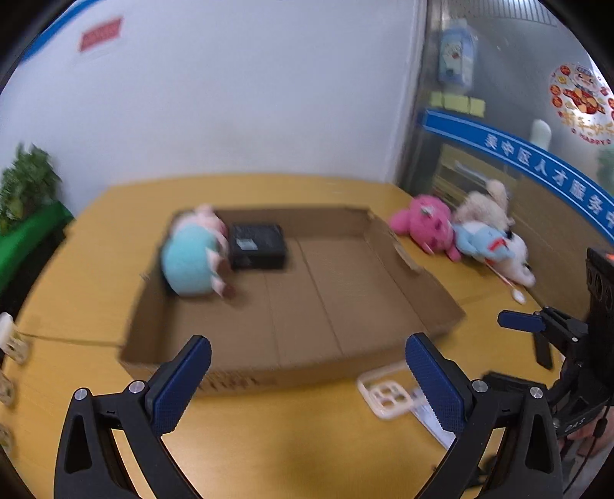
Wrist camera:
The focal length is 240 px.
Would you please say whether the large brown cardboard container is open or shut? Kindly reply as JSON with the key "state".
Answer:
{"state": "open"}
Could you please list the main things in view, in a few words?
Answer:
Cardboard box, plush toys, black box, white plastic basket, table, green plant, gripper fingers
What's the camera depth reading for the pink plush at x=424, y=225 in cm? Leave out the unit.
Answer:
56.4
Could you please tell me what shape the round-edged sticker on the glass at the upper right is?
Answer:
Roughly circular
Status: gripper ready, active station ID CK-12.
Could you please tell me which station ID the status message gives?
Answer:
The active station ID is CK-12.
